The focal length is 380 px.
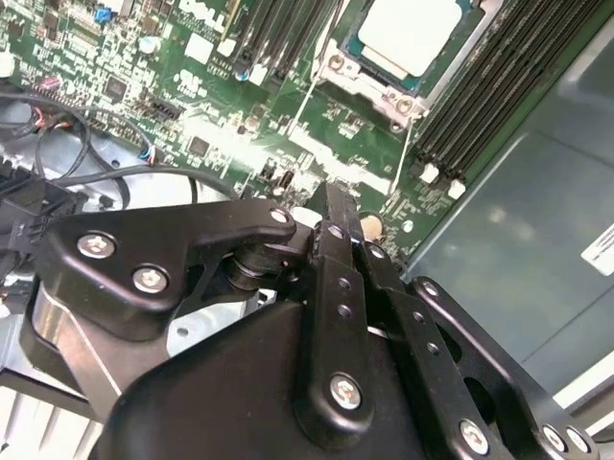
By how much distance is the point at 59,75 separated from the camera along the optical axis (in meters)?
0.23

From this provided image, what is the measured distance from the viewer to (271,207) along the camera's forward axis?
4.57 inches

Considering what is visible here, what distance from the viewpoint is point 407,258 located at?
27.6 cm

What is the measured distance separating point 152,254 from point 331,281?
0.133ft

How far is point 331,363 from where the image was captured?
0.218 ft

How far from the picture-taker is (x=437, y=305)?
0.11 meters

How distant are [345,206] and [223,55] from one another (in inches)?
5.11

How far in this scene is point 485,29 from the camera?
20.7 cm

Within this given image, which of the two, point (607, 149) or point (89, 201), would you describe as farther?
point (89, 201)

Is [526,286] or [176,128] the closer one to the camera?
[526,286]

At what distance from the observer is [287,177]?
23.8 cm

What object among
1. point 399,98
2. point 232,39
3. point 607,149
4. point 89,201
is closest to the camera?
point 607,149

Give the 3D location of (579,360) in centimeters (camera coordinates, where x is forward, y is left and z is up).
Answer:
(12.5, -9.1, -4.4)

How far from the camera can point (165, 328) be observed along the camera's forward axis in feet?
0.23

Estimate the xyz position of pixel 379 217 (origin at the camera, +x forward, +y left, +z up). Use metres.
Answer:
(0.260, -0.050, 0.008)

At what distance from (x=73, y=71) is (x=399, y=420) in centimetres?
25.8

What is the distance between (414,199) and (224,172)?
0.13 m
